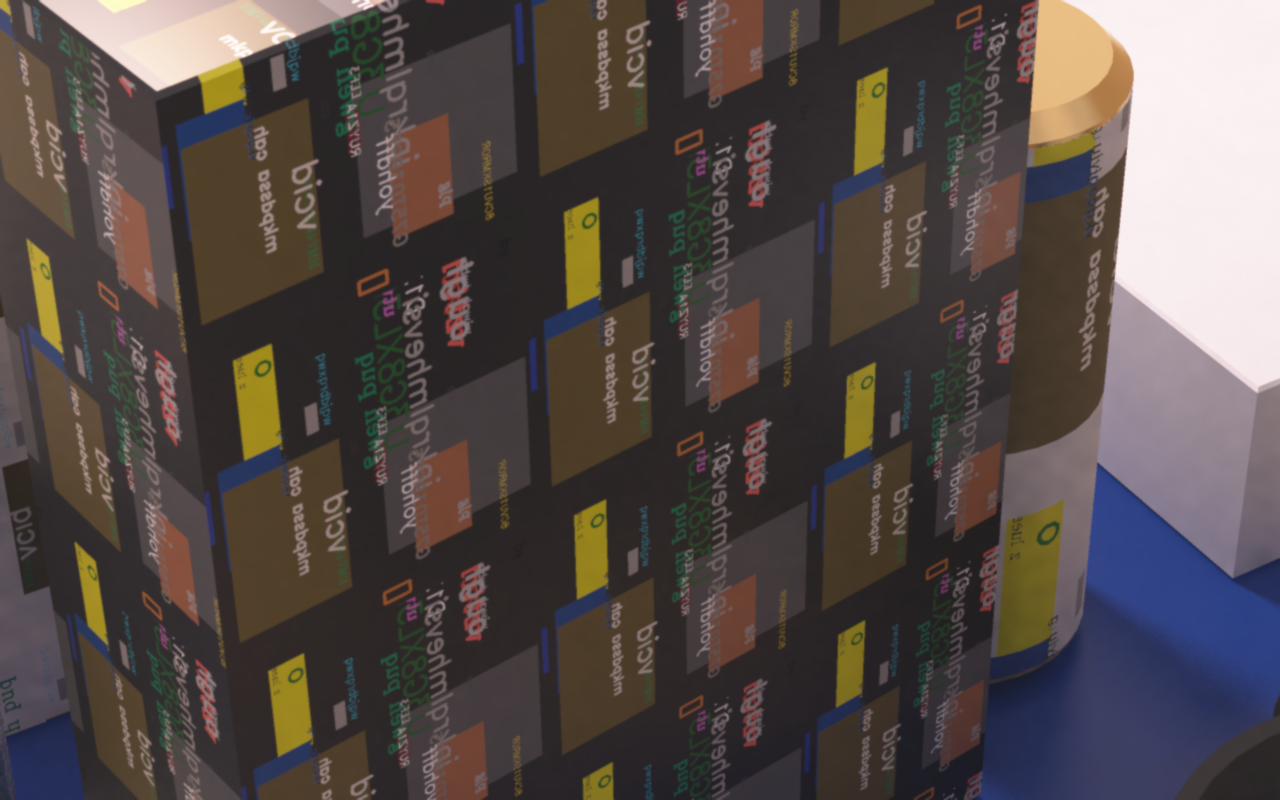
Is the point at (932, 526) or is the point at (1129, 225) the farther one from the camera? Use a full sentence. Ranking the point at (932, 526) and the point at (1129, 225) by depth, the farther comes out as the point at (1129, 225).
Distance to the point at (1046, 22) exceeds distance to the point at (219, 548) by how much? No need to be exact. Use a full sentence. The distance from the camera to the point at (1046, 22) exceeds that to the point at (219, 548) by 13 centimetres.
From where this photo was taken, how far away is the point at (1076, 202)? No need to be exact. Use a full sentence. The point at (1076, 202) has a depth from the camera of 56 centimetres.
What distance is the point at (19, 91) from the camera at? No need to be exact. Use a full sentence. Along the camera's viewing axis, the point at (19, 91) is 43 centimetres out.
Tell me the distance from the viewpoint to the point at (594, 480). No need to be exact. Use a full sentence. The point at (594, 480) lies at roughly 48 centimetres from the camera.
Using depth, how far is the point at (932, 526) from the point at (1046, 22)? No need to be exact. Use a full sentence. The point at (1046, 22) lies at a distance from the point at (932, 526) of about 10 centimetres.
